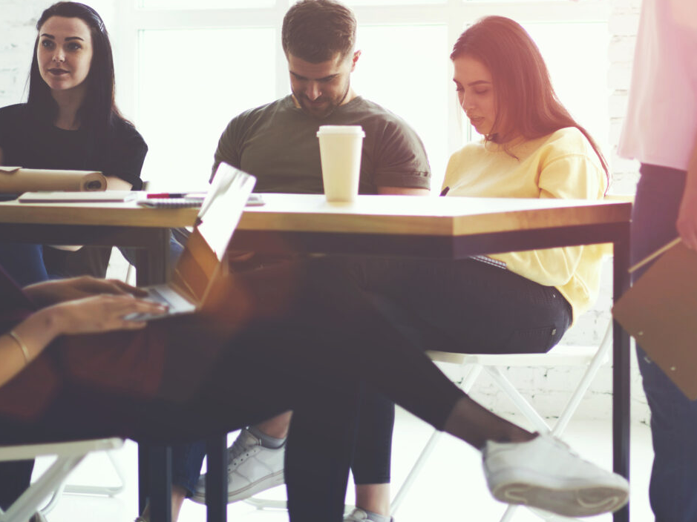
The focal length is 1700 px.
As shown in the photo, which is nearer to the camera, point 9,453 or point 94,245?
point 9,453

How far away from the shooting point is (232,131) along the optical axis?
3.77 metres

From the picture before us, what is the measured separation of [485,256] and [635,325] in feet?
0.91

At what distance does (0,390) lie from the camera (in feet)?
7.88

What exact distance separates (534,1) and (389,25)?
0.52m

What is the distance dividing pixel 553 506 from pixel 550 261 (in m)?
0.97

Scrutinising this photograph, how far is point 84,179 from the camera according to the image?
3163 mm

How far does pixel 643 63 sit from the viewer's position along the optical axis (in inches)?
111

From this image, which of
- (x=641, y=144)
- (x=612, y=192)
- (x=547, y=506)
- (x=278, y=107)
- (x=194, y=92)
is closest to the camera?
(x=547, y=506)

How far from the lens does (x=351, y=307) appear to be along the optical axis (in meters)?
2.50

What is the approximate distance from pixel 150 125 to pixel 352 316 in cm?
352

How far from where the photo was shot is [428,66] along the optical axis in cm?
536

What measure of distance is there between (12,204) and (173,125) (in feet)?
9.80

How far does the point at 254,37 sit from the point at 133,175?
1823mm

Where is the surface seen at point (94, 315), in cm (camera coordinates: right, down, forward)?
(-35, 7, 242)

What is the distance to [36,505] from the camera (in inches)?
95.6

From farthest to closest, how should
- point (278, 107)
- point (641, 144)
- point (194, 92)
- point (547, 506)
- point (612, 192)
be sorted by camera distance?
point (194, 92) > point (612, 192) > point (278, 107) > point (641, 144) > point (547, 506)

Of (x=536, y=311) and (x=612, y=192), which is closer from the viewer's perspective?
(x=536, y=311)

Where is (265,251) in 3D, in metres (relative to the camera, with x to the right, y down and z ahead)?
(-0.13, -0.02, 2.67)

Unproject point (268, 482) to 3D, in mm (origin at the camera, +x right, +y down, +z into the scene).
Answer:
(-157, 439, 3461)

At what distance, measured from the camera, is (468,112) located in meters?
3.49

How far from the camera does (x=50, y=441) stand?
7.92ft
